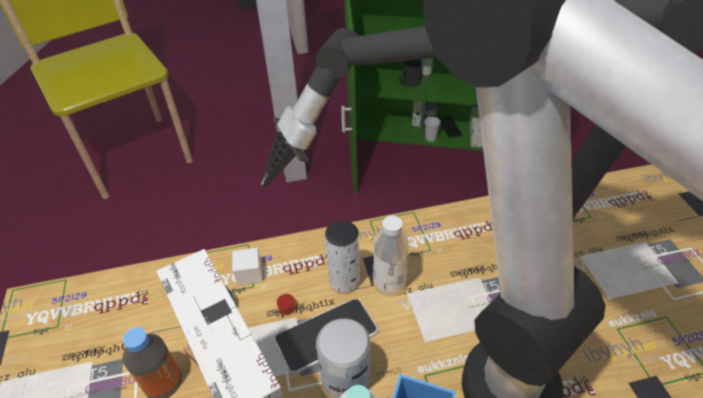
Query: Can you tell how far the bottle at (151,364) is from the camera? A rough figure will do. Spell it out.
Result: Seventy-one centimetres
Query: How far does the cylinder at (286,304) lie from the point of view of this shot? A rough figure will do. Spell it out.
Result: Eighty-six centimetres
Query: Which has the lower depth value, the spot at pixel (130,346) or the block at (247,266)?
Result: The spot at pixel (130,346)
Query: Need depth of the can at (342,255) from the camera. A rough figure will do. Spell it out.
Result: Eighty-two centimetres
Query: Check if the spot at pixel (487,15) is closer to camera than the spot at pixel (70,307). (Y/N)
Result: Y
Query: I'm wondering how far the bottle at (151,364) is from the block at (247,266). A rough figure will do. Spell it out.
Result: Twenty-three centimetres
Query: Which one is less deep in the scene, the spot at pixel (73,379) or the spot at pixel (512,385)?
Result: The spot at pixel (512,385)
